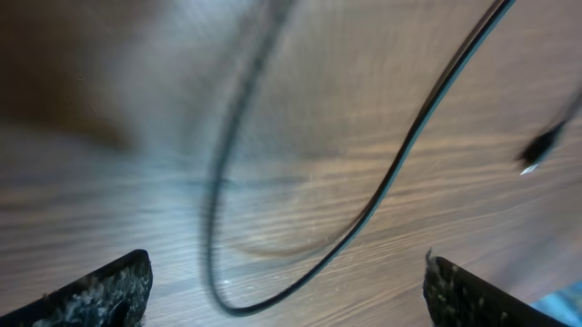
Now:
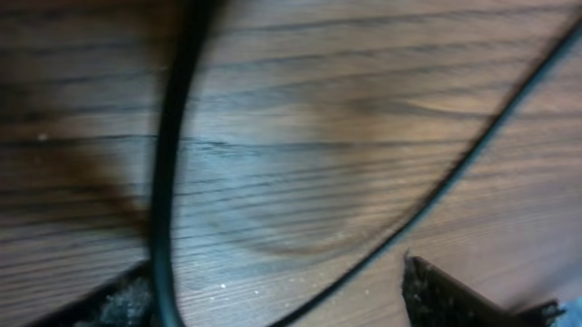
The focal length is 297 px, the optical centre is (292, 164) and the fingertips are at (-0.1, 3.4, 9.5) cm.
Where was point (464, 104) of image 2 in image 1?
[377, 148]
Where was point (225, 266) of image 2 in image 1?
[228, 265]
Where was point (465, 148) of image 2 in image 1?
[385, 174]
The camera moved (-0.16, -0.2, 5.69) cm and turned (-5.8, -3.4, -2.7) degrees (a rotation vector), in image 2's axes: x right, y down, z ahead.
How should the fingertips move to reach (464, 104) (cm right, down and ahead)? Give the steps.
Match in image 1: (377, 148)
Lens distortion: small
Without the rotation = (377, 148) rotated by (5.8, 3.4, 2.7) degrees = (399, 122)
Disparity in x = 399 - 464 = -65 px
Pixels from centre = 399 - 292 = 107 px
Depth = (focal length · move right - pixels from centre · move ahead) / disparity = (297 · (-0.16) - 107 · 5.69) / (-65) = (-47.52 - 608.83) / (-65) = -656.35 / (-65) = 10.1 cm
Right of the camera = (x - centre x) · depth / focal length = (464 - 292) · 10.1 / 297 = 5.8 cm
Down from the camera = (y - centre y) · depth / focal length = (104 - 164) · 10.1 / 297 = -2.0 cm
From the fingertips = (right, down, depth) - fingertips = (5.8, -2.0, 10.1) - (-0.1, 3.4, 9.5) = (5.9, -5.4, 0.6) cm
If I closed now, would that point be between the fingertips? no
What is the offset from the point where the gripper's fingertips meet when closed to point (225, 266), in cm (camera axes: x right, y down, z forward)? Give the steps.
Match in image 1: (228, 265)
Lens distortion: small
Without the rotation = (228, 265) rotated by (5.8, 3.4, 2.7) degrees = (244, 229)
Disparity in y = 229 - 266 = -37 px
Pixels from centre = 229 - 164 = 65 px
Depth = (focal length · move down - pixels from centre · move ahead) / disparity = (297 · (-0.2) - 65 · 5.69) / (-37) = (-59.4 - 369.85) / (-37) = -429.25 / (-37) = 11.6 cm
Right of the camera = (x - centre x) · depth / focal length = (225 - 292) · 11.6 / 297 = -2.6 cm
Down from the camera = (y - centre y) · depth / focal length = (266 - 164) · 11.6 / 297 = 4.0 cm
From the fingertips = (right, down, depth) - fingertips = (-2.6, 4.0, 11.6) - (-0.1, 3.4, 9.5) = (-2.5, 0.6, 2.1) cm
If I closed now, would that point be between the fingertips? no
